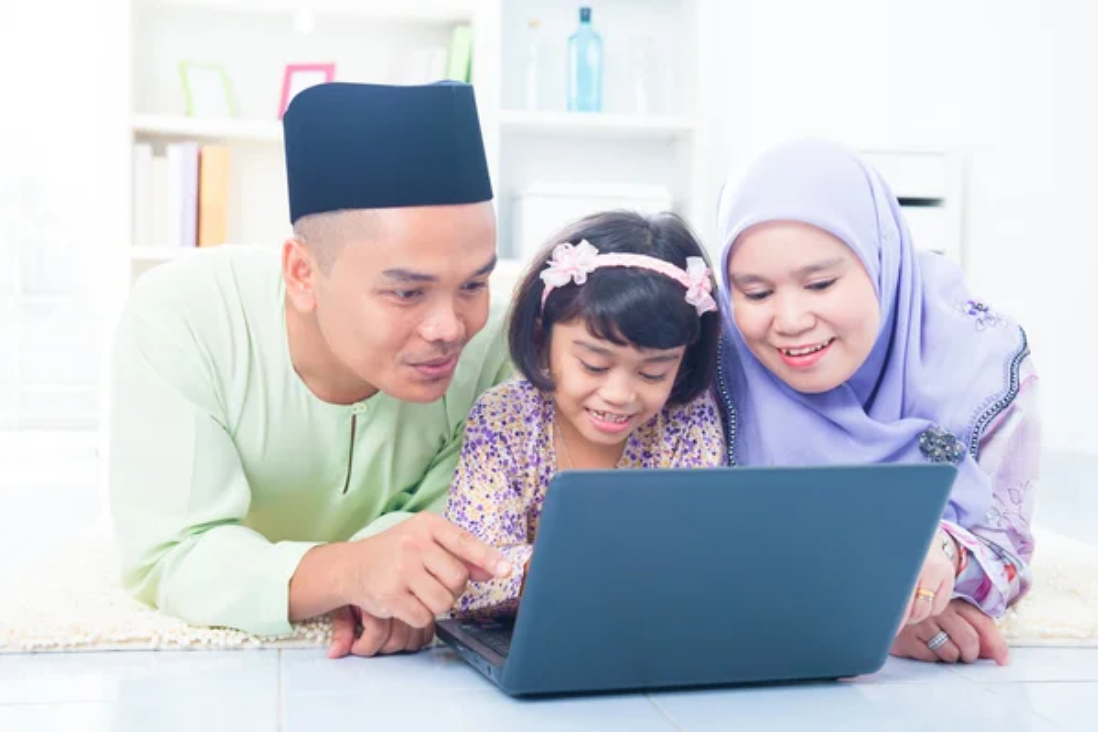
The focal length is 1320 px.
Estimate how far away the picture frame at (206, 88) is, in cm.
461.7
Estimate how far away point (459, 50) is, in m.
4.660
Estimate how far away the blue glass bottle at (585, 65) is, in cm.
479.7
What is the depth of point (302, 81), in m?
4.668
